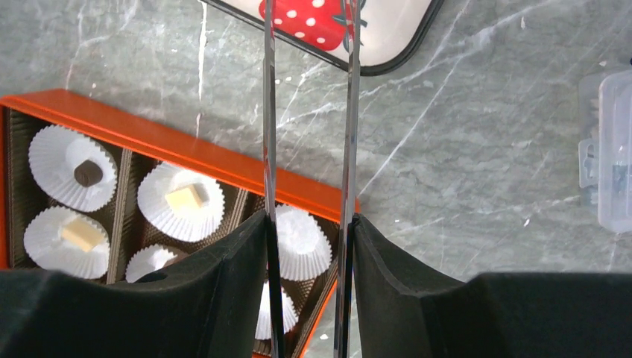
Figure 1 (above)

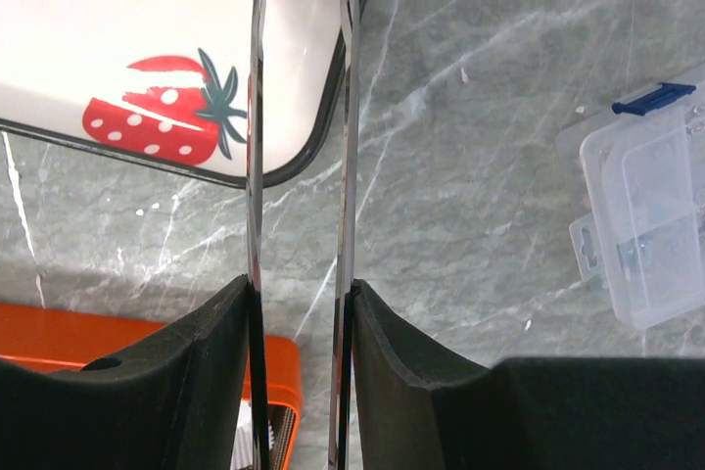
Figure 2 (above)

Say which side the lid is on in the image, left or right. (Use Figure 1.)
right
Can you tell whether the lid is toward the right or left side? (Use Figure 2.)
right
